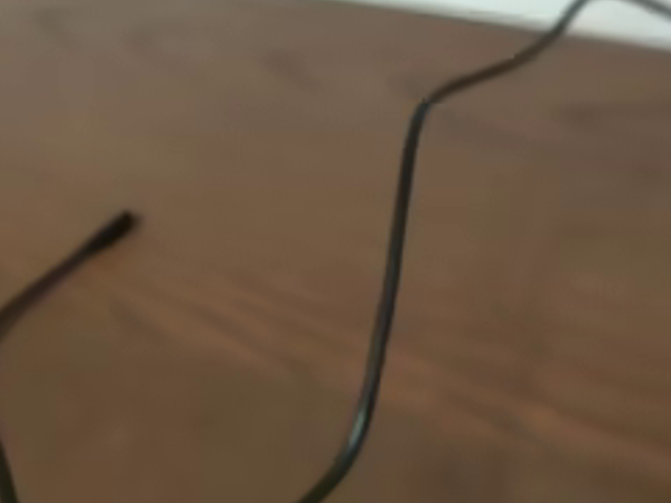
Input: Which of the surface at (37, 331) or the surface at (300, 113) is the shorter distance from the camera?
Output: Closer: the surface at (37, 331)
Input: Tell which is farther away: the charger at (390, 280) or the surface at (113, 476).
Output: The charger at (390, 280).
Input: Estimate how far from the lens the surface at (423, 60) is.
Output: I'd say 0.589 m.
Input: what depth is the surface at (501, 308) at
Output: I'd estimate 0.410 m.
